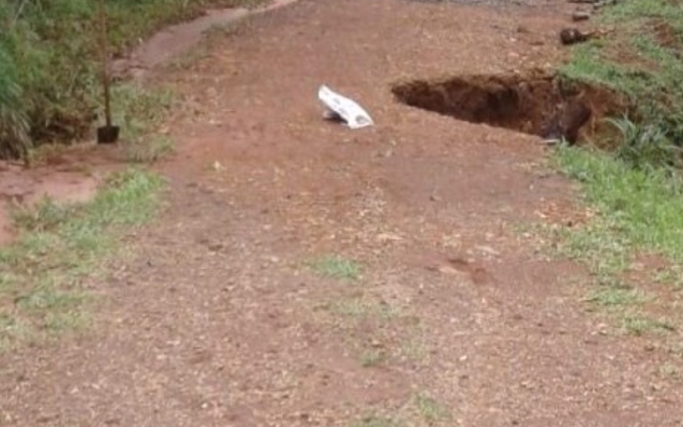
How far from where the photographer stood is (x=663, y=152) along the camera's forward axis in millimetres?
10361

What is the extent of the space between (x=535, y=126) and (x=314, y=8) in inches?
162

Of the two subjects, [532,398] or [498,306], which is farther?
[498,306]

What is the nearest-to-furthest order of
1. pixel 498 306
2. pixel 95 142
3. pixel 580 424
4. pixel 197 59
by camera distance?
pixel 580 424
pixel 498 306
pixel 95 142
pixel 197 59

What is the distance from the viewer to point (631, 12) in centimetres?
1575

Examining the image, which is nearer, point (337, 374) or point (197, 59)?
point (337, 374)

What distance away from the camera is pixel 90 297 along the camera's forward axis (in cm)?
637

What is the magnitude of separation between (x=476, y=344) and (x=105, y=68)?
14.6 feet

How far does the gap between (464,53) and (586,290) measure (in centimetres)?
642

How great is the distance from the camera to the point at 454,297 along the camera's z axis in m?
6.59

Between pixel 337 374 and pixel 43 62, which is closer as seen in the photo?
pixel 337 374

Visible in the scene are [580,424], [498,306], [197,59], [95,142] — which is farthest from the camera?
[197,59]

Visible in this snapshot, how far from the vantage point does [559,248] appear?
7.50 m

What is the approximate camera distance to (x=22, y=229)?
7474 millimetres

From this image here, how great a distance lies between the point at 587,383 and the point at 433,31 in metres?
8.71

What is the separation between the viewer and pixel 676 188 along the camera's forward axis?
9.04 m

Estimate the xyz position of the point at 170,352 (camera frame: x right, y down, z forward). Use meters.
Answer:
(-0.81, 0.66, 5.76)

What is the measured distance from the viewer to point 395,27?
45.9ft

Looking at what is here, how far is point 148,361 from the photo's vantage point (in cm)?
565

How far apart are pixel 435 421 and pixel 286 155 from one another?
431 cm

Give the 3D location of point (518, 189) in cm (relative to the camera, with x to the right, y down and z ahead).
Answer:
(127, -17, 870)

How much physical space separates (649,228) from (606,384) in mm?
2538

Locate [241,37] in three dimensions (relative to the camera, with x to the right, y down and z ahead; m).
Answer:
(-1.08, -1.90, 13.19)
